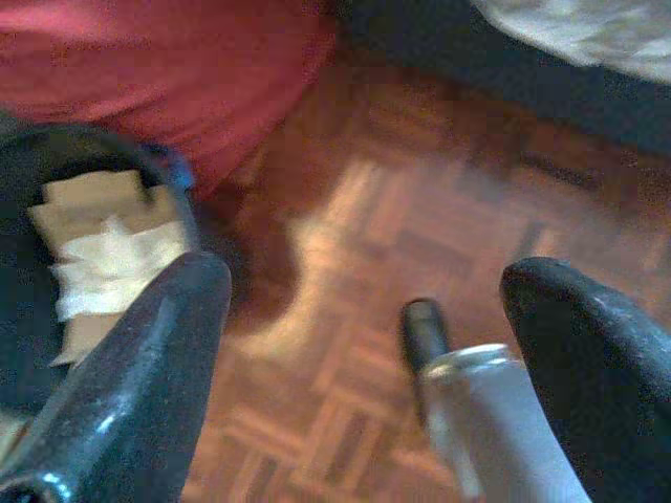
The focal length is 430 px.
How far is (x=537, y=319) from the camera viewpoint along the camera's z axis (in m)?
0.09

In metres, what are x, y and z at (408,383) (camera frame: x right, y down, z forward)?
(0.113, 0.197, 0.649)

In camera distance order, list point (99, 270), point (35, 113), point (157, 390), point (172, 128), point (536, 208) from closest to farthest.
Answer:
1. point (157, 390)
2. point (35, 113)
3. point (172, 128)
4. point (99, 270)
5. point (536, 208)

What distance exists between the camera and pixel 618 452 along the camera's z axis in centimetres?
6.3

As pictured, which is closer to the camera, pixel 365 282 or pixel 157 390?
pixel 157 390

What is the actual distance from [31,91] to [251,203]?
1.234 ft

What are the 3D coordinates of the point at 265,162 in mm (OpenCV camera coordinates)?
(-116, -154, 718)

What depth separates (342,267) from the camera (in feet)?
2.24

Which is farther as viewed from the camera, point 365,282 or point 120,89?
point 365,282

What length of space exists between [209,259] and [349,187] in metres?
0.61

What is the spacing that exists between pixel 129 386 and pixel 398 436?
65.4cm

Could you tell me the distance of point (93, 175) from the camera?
1.591ft

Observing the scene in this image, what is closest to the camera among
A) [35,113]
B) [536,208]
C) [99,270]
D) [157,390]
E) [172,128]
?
[157,390]

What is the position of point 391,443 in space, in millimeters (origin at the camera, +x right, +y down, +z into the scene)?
(87, 288, 644)

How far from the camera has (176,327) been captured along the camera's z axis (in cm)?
6.7

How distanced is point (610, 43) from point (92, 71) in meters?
0.48

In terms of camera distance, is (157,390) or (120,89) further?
(120,89)

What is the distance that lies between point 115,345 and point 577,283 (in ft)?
0.26

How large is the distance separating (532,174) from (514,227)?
0.09 metres

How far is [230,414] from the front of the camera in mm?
694

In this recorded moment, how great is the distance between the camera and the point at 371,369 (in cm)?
66.0

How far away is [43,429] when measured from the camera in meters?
0.05

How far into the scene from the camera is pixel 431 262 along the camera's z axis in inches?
25.99
